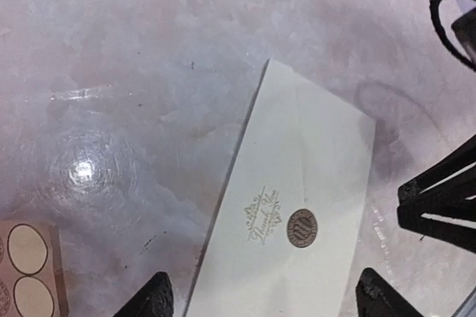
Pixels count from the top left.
**Question:** The gripper must shift which way to line up with the round tan sticker at (302, 227), left or right? Reply in plain English.
**Answer:** Right for the round tan sticker at (302, 227).

**Question:** How far are the fingers' ends from the cream envelope at (272, 280)? [cm] Reply in plain English.
**Answer:** I estimate 9.4 cm.

**Question:** I want to know how far the round tan sticker at (302, 227) is from the camera. [cm] Reply in plain English.
**Answer:** I'd estimate 19.7 cm.

